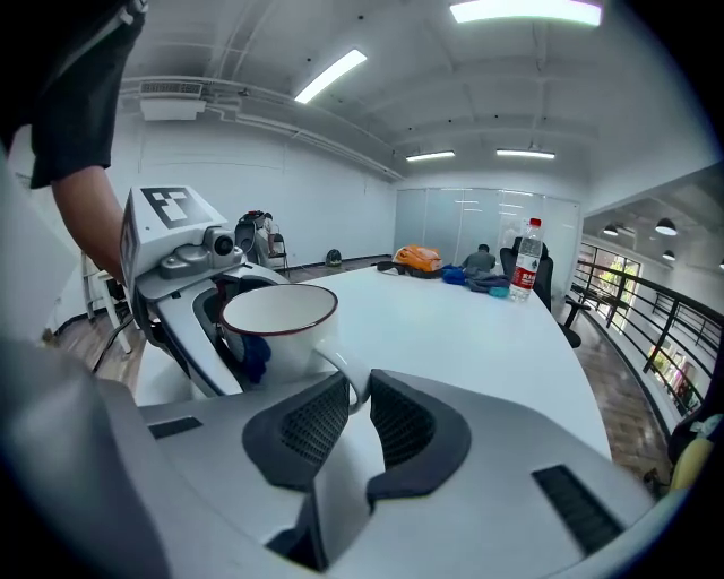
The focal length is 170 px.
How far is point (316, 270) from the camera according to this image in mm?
3949

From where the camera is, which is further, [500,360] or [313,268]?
[313,268]

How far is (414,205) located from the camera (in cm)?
510.8

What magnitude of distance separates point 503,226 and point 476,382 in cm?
530.0

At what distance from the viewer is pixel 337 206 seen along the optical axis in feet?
13.77

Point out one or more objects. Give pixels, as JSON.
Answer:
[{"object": "bottle", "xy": [525, 261]}]

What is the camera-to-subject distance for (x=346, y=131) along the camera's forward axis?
322.9 cm

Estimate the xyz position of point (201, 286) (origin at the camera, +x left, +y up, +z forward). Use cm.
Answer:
(11.7, 0.1, 10.1)

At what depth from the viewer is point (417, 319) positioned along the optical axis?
31.0 centimetres

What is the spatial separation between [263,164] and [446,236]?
5.00 metres

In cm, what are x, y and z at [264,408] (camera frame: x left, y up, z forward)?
(4.0, -5.2, 5.8)

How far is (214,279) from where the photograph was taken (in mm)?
119

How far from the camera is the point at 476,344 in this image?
0.23 meters

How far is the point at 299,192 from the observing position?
3.41 m

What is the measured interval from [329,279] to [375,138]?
470.3cm

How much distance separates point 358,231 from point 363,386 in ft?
16.83

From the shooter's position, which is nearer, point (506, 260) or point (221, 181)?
point (506, 260)

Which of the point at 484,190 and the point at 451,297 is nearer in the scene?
the point at 451,297
